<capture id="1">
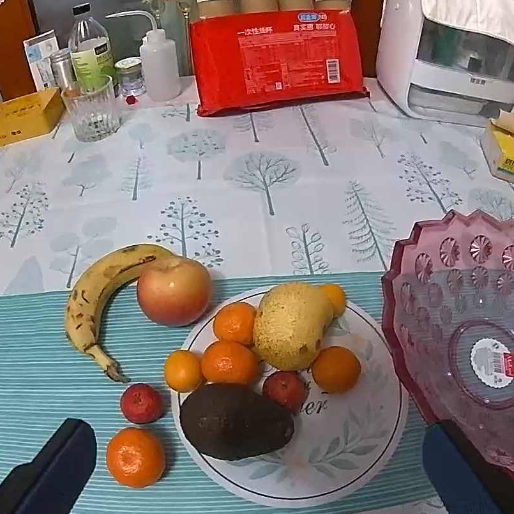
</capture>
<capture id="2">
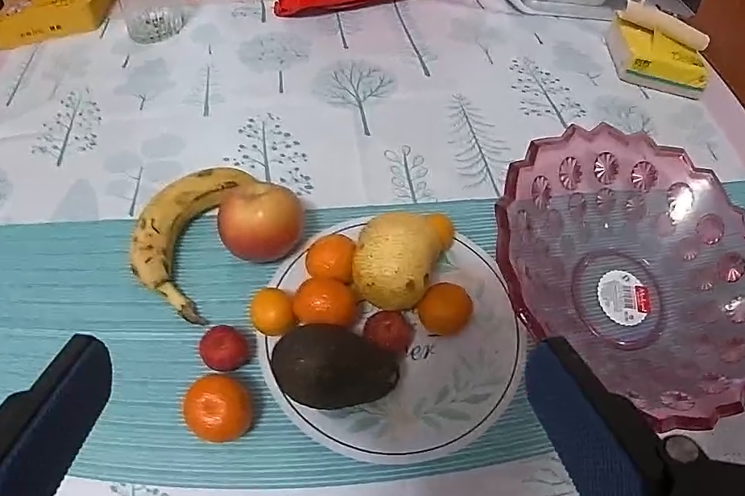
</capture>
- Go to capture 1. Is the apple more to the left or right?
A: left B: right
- A
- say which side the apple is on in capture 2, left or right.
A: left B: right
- A
